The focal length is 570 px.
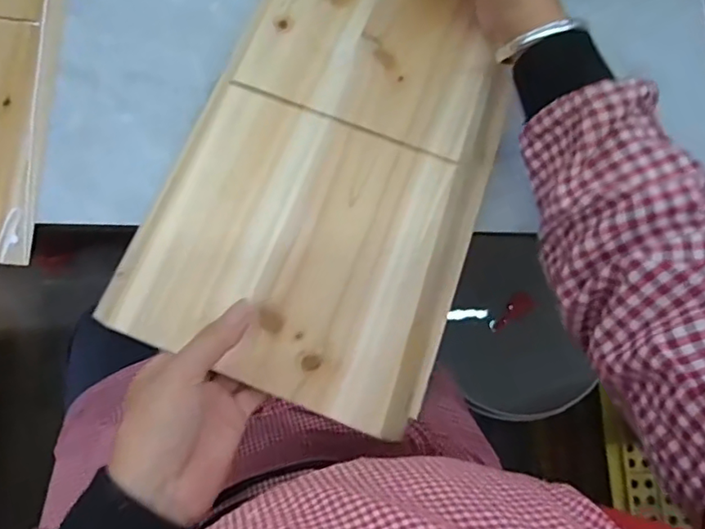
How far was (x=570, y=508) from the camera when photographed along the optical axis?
0.258 m

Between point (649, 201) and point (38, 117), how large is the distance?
44.3cm

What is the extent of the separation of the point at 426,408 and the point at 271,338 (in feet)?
0.660

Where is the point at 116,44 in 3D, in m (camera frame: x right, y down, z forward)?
(-0.202, -0.188, 0.457)

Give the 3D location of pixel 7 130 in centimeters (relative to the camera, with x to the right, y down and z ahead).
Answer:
(-27.8, -10.8, 43.4)

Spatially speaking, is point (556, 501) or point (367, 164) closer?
point (556, 501)

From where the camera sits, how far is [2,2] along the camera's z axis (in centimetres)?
43.9

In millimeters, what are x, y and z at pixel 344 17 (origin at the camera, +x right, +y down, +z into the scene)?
(-7, -195, 430)

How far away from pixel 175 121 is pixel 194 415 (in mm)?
250

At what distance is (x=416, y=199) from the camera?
42.0cm

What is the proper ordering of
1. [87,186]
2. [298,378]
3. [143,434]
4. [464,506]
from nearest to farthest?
1. [464,506]
2. [143,434]
3. [298,378]
4. [87,186]

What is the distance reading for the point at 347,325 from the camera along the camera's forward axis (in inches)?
16.16

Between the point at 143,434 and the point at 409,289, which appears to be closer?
the point at 143,434

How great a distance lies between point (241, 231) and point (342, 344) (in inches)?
4.27

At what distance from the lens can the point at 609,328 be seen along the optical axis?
1.085 feet

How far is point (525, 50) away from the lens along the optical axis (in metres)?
0.379

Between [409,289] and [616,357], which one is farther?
[409,289]

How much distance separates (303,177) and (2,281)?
990 millimetres

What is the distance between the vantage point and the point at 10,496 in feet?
3.518

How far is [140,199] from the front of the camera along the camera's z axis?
0.445 m

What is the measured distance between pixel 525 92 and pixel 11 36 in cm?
41.2

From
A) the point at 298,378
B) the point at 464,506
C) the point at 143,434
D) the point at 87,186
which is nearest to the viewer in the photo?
the point at 464,506

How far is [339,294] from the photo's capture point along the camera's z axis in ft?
1.351
